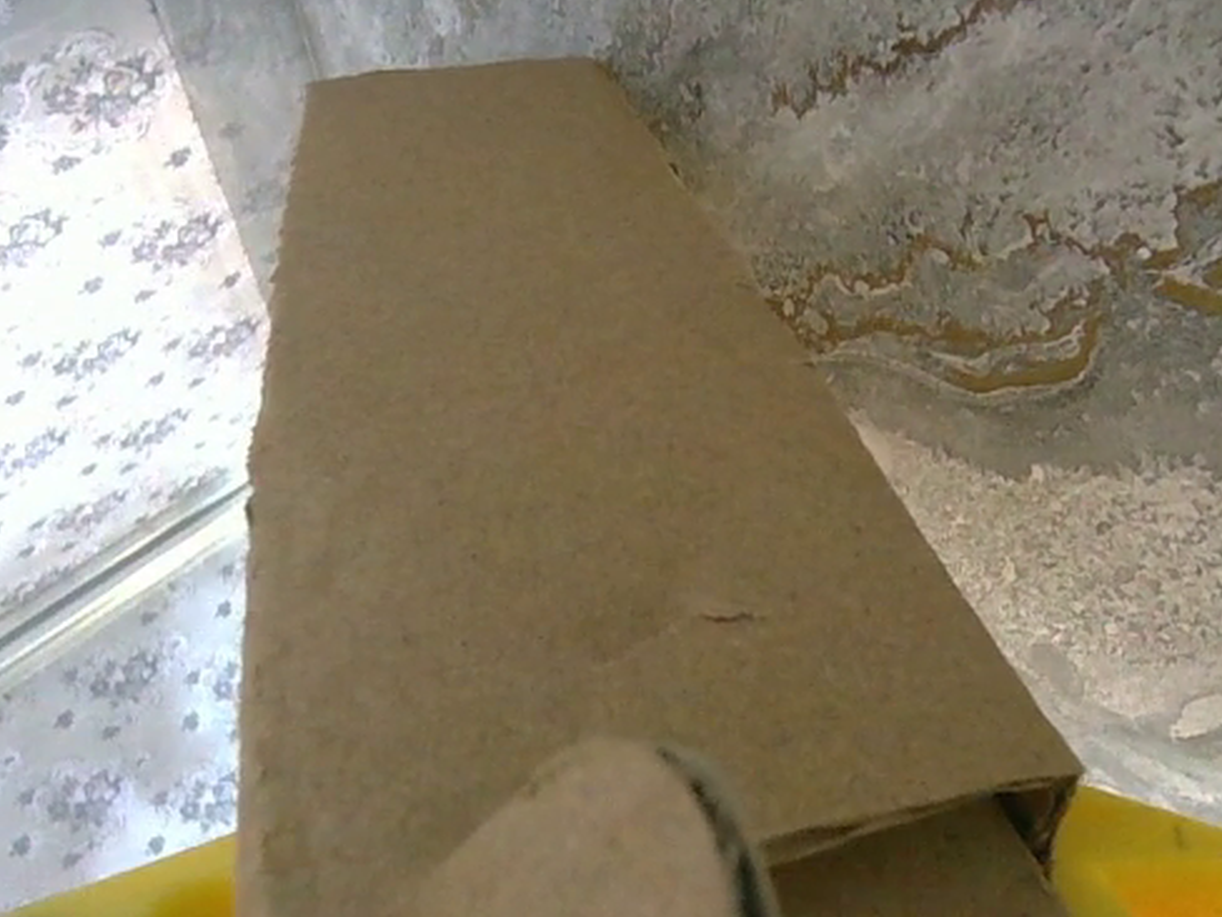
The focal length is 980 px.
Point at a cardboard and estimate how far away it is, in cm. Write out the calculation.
Position in the image: (572, 502)
Endpoints: (253, 535), (934, 559)
Size in pixels = sqrt((934 - 253)^2 + (559 - 535)^2) = 681 px
Actual size: about 5.5 cm
Distance from the camera = focal length * actual size / size in pixels = 980 * 5.5 / 681 = 7.9 cm
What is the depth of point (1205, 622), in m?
0.150
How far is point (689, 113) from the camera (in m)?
0.172
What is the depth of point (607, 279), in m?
0.111
